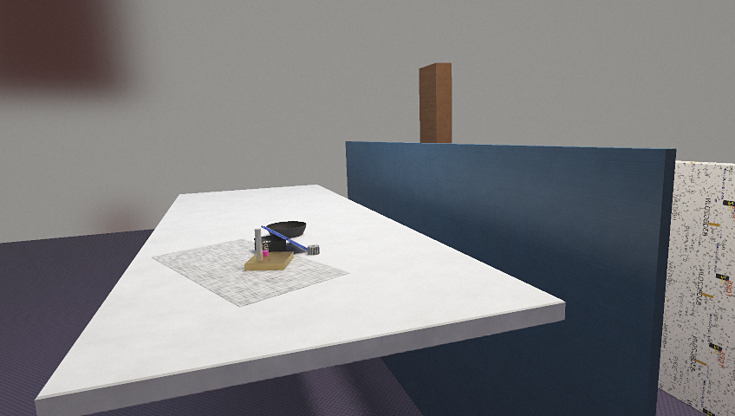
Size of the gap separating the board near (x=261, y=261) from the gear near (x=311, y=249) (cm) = 3.4
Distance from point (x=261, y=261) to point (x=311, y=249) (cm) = 11.4
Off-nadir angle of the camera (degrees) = 80
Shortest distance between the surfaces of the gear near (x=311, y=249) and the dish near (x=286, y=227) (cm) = 14.0
